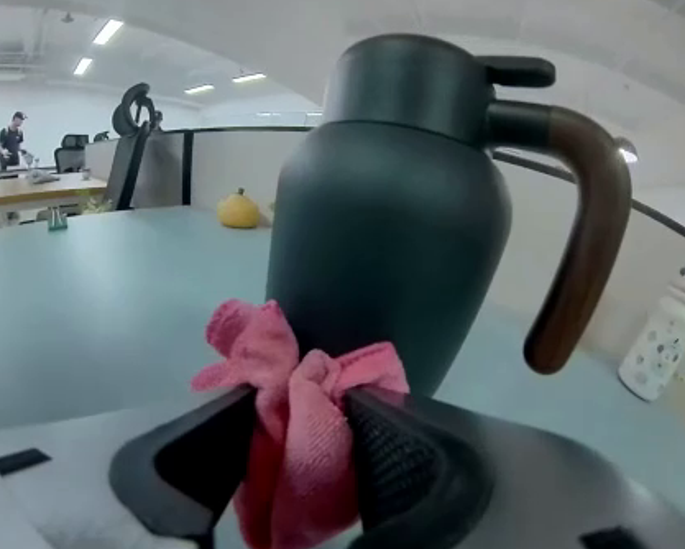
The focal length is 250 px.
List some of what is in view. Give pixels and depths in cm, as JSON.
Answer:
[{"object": "kettle", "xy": [398, 217], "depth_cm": 9.0}, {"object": "pink cloth", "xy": [296, 439], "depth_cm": 8.1}]

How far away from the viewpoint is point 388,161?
8.8 centimetres

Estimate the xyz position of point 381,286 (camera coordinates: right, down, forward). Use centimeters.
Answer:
(1.6, 0.5, 10.0)

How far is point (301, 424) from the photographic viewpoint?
0.082 metres

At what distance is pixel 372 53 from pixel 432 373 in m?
0.158

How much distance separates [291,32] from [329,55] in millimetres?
896

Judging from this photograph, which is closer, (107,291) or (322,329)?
(322,329)

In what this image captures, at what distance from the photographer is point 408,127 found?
90 mm

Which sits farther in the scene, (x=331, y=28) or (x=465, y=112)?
(x=331, y=28)

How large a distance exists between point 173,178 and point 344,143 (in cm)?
92.2

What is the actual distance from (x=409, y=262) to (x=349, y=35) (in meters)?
4.776

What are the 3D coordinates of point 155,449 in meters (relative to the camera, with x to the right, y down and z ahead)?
(-0.046, 0.046, 0.045)

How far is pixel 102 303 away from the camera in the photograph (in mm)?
196

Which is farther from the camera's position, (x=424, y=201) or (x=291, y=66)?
(x=291, y=66)

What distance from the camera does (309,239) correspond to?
10.5 centimetres

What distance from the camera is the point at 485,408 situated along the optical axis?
19.6 cm

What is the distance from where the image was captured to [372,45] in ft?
0.282

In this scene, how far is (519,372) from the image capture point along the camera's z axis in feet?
0.828
